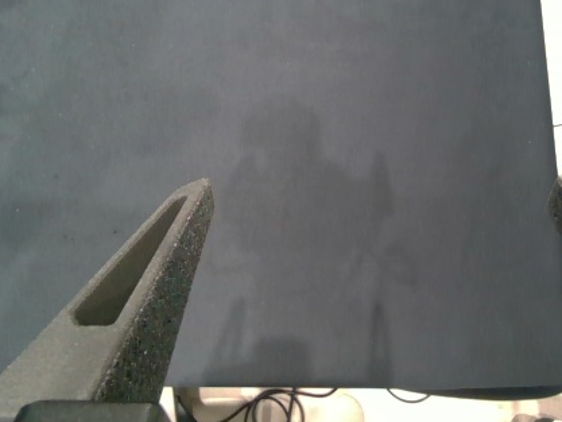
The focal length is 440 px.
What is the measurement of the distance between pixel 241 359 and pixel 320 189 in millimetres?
141

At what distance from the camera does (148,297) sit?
0.088 meters

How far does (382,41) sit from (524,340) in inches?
11.31

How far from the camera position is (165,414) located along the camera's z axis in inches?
2.70

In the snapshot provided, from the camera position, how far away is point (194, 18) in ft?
1.249

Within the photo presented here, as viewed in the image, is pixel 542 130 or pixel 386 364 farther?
pixel 542 130

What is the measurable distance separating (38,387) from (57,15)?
378 mm

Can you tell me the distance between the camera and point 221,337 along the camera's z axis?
0.321m

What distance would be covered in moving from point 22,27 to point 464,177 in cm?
37.5

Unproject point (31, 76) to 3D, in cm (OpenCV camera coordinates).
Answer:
(-18.7, -10.2, 35.9)

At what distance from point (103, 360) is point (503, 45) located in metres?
0.445

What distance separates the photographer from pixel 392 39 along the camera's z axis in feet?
1.281

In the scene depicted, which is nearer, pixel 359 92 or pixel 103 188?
pixel 103 188

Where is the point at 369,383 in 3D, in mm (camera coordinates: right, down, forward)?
(66, 129, 319)

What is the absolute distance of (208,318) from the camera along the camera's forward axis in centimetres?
32.4

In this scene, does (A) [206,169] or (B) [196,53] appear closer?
(A) [206,169]

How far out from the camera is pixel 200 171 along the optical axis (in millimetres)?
349

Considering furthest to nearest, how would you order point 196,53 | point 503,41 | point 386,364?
point 503,41, point 196,53, point 386,364

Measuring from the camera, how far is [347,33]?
0.389 m

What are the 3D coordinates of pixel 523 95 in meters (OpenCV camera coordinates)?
(0.229, -0.110, 0.387)

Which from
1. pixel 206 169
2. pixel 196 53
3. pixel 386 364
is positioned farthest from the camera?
pixel 196 53

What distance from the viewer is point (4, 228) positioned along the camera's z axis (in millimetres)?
331

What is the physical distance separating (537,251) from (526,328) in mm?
67
